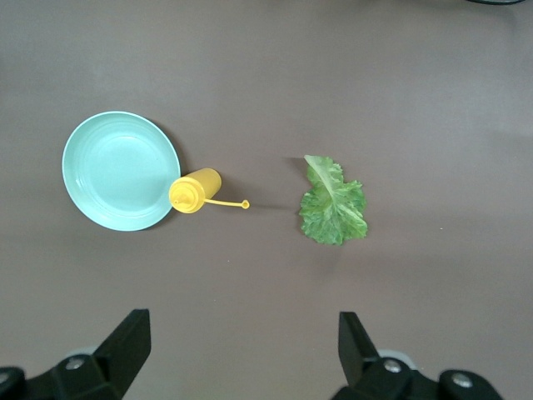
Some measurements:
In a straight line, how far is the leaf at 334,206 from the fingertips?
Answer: It measures 39.5 cm.
